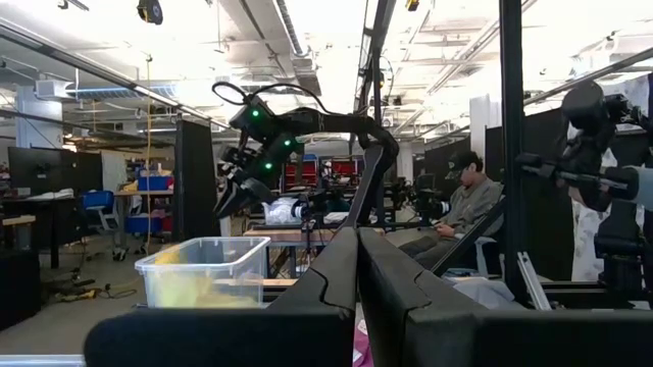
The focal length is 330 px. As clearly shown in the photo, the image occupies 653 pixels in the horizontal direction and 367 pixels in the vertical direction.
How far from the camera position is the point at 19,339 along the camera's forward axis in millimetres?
2423

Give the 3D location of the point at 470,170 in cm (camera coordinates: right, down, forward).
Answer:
(106.3, -11.8, 246.7)

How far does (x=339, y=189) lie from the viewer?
2.089m

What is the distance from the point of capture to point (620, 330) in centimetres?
3.5

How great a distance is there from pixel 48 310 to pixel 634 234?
4028mm

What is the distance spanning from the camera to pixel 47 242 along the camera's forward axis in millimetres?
3884

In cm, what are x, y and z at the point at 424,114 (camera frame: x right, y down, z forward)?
(155.1, -115.9, 532.4)

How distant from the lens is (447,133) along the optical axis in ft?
17.170

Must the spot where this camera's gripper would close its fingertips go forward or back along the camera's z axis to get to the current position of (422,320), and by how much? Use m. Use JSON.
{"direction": "back", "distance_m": 0.055}

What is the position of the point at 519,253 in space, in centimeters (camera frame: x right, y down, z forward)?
(42.3, 14.8, 72.6)

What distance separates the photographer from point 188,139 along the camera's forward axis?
3.688m

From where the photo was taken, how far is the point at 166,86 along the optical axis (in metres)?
5.226

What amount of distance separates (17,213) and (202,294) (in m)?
4.298

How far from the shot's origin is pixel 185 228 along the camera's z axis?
350.6 cm

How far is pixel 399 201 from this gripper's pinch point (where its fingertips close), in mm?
2522

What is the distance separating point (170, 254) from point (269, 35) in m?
4.326

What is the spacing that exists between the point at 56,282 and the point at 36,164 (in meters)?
1.465

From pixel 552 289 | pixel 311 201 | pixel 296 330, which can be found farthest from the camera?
pixel 311 201

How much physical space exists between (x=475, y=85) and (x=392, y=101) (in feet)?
4.180

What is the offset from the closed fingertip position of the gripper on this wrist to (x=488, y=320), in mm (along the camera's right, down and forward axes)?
(8, -4, -73)

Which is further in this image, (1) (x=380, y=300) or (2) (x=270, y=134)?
(2) (x=270, y=134)

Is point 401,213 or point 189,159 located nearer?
point 401,213

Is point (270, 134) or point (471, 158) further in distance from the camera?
point (471, 158)

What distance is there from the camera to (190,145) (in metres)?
3.684

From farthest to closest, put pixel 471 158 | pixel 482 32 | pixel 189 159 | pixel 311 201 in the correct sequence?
pixel 482 32 > pixel 189 159 > pixel 471 158 > pixel 311 201

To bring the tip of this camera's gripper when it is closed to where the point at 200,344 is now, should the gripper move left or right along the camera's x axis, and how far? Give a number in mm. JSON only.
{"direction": "left", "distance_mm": 23}

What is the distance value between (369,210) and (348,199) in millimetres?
1316
